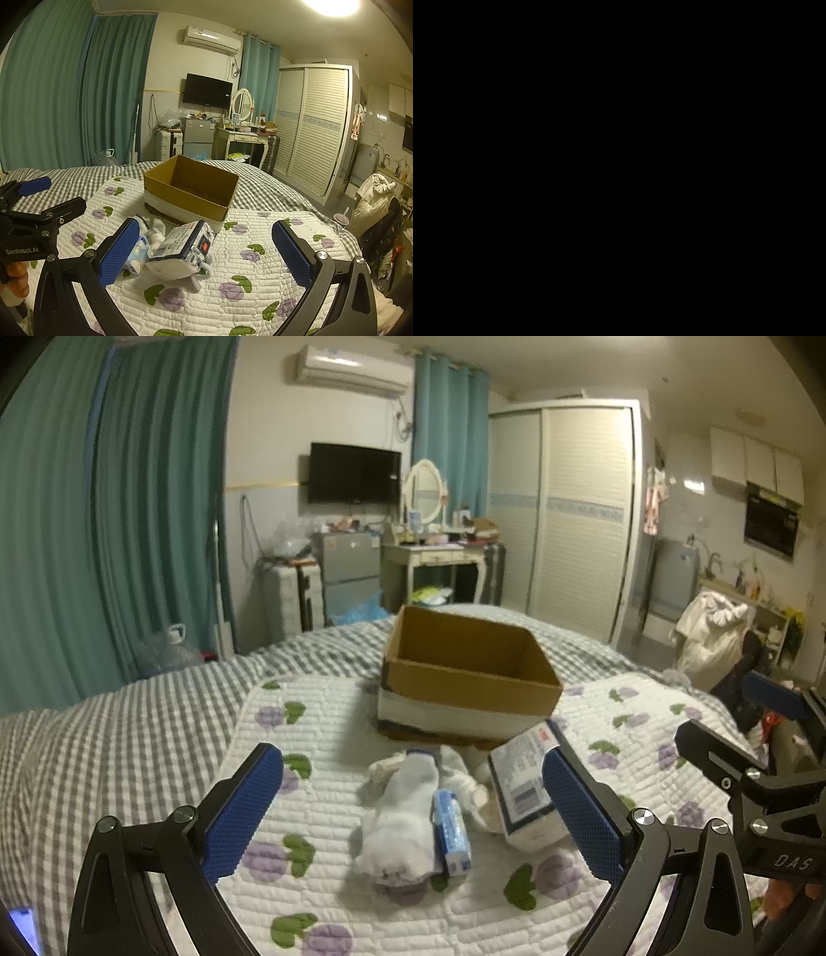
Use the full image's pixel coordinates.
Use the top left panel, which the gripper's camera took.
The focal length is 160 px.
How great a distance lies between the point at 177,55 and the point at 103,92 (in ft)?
3.72

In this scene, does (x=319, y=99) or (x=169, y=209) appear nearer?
(x=169, y=209)

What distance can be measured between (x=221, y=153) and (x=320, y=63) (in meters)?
2.15

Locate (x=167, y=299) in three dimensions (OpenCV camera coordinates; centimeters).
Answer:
(-6.4, 21.2, 20.0)

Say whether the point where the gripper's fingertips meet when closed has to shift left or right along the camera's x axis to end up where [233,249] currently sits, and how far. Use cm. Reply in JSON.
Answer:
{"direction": "right", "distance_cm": 6.5}

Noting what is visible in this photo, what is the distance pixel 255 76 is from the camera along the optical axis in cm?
219.1

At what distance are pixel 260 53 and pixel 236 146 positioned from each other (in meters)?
1.76

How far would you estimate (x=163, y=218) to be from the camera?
16.13 inches

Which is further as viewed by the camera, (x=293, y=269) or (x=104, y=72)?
(x=104, y=72)

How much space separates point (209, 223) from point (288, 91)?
9.239 feet

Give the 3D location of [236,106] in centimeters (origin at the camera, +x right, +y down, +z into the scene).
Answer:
(47.5, -103.3, 230.9)

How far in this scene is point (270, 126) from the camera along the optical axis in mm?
2304

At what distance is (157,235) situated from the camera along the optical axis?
0.32 meters

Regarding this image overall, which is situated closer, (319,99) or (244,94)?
(319,99)

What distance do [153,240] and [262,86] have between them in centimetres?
279.0

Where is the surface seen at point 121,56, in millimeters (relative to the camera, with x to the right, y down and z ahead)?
(-1106, -1543, 1455)

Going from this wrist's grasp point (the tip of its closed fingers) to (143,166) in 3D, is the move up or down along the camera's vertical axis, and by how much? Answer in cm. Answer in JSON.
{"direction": "up", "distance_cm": 6.2}

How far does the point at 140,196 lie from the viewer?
457mm

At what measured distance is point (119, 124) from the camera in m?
1.88

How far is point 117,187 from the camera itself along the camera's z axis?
1.554 feet

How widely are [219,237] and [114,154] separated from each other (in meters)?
2.10

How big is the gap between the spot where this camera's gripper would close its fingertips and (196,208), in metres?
0.23

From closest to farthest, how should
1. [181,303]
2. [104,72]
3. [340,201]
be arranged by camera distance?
[181,303]
[104,72]
[340,201]

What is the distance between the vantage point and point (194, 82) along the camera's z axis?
1.93 meters

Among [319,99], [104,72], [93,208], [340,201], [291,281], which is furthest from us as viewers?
[340,201]

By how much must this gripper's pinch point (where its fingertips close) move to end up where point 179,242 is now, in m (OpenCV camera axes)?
(-0.043, 0.073, 0.106)

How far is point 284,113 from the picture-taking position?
2411 mm
